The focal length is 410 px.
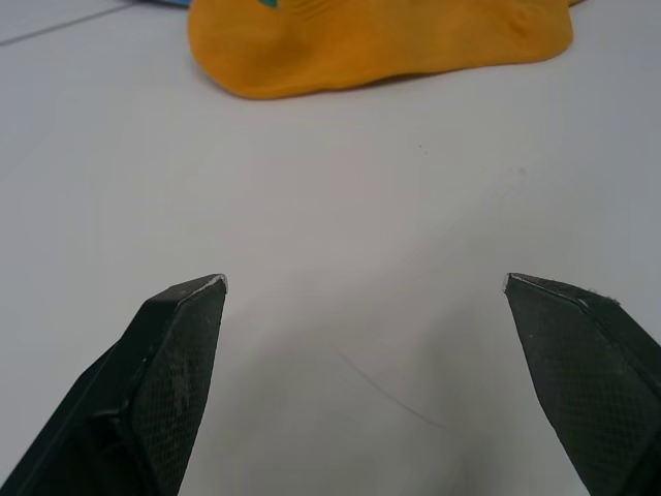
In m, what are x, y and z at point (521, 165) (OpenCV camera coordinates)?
(0.080, -0.034, 0.170)

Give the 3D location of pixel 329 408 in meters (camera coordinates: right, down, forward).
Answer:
(0.000, 0.045, 0.114)

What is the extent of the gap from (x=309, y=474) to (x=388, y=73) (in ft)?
0.566

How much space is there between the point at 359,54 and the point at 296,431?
16.5 centimetres

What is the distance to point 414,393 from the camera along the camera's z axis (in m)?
0.118

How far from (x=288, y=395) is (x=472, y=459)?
51 millimetres

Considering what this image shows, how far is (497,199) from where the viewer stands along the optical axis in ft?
0.522

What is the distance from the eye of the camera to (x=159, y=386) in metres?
0.063

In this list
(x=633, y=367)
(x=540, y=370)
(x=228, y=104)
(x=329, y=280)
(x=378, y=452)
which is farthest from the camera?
(x=228, y=104)

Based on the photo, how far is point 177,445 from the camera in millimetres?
68

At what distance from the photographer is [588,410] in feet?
0.228

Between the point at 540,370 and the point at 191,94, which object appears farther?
the point at 191,94

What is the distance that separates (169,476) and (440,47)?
0.210 m

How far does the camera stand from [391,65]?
19.4 centimetres

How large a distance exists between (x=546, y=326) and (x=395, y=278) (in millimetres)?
61

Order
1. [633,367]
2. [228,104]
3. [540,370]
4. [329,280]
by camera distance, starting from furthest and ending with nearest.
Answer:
[228,104], [329,280], [540,370], [633,367]

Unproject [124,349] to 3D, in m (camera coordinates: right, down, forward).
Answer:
(-0.032, 0.016, 0.064)

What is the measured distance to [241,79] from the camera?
0.630ft

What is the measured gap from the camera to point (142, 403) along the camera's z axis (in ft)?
0.192

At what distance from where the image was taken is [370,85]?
0.197 meters

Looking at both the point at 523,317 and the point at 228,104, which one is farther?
the point at 228,104

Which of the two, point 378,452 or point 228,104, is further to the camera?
point 228,104

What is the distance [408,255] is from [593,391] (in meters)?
0.081
